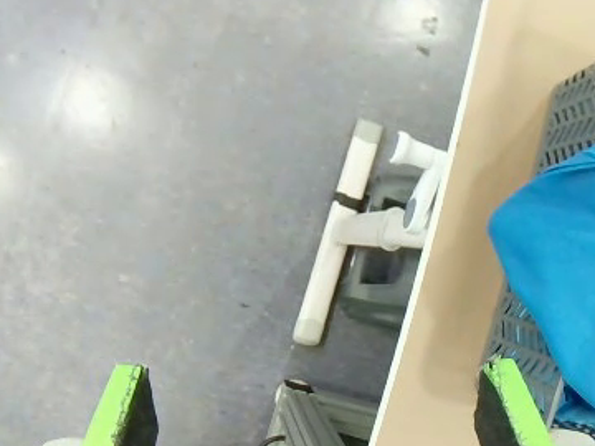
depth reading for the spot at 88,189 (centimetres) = 124.6
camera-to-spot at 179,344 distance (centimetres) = 127.3
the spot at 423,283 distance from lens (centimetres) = 45.0
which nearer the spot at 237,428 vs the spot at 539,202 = spot at 539,202
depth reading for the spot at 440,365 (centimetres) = 45.4
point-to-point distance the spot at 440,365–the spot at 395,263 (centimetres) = 73.0
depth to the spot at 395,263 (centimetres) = 117.8
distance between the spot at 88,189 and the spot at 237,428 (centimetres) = 61.8
